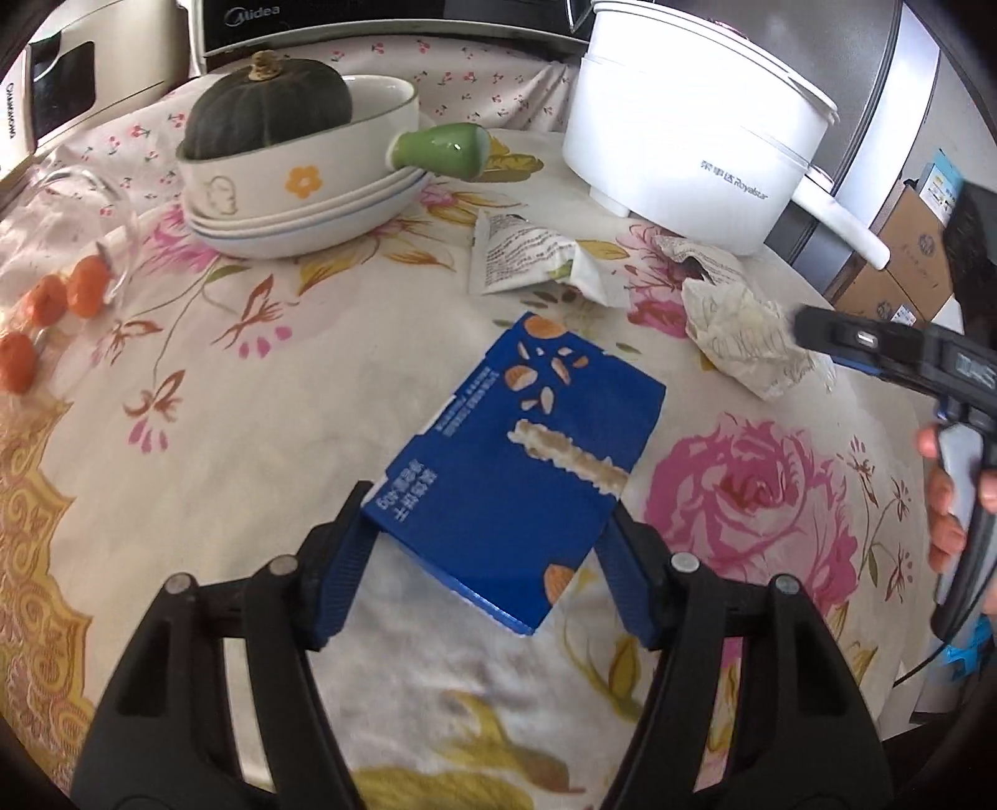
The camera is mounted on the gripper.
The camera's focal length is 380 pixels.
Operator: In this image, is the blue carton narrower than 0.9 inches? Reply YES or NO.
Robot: NO
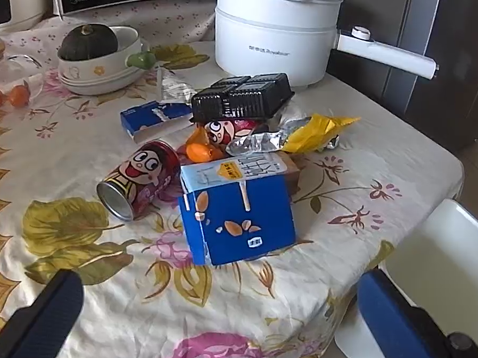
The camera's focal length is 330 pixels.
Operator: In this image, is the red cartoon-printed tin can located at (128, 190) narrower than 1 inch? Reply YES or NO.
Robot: NO
